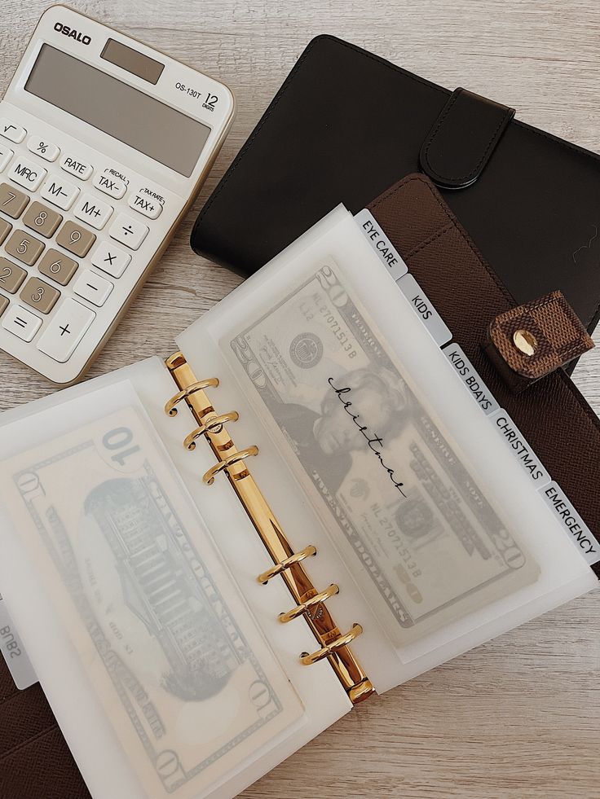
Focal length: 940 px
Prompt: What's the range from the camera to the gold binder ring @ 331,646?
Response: ~14.8 in

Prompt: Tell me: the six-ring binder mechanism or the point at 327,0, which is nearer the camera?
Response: The six-ring binder mechanism

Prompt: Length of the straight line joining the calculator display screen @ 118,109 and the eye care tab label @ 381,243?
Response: ~6.0 in

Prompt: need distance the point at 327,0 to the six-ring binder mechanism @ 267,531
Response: ~11.3 in

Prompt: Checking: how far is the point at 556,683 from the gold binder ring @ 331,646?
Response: ~4.9 in

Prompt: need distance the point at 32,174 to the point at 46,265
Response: ~1.8 in

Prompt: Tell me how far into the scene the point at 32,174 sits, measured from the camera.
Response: ~17.6 in

